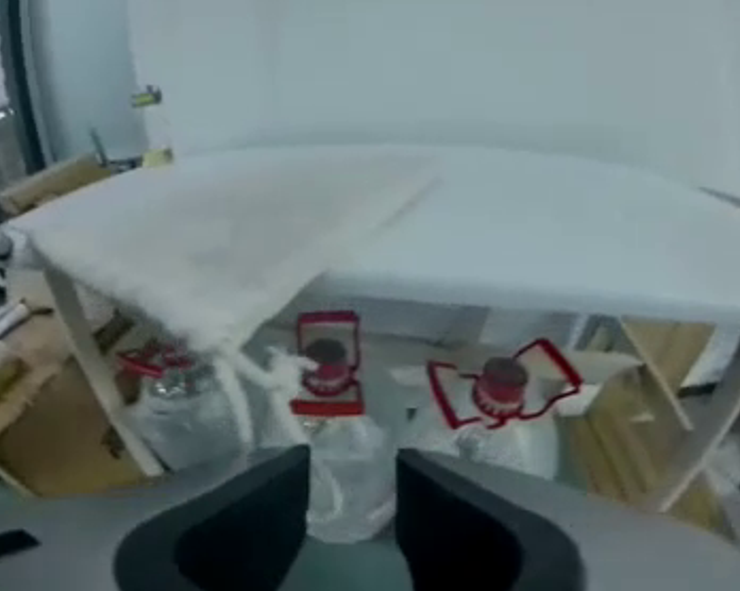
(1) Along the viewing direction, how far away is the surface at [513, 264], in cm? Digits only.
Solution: 15.9
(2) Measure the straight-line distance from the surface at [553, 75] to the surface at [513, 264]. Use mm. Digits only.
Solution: 775
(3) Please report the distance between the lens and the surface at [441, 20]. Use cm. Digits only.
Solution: 57.5
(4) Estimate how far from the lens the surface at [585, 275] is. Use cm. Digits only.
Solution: 14.9
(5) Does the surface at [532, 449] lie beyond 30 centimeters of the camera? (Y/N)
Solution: Y
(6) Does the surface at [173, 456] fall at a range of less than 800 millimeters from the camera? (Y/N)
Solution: Y
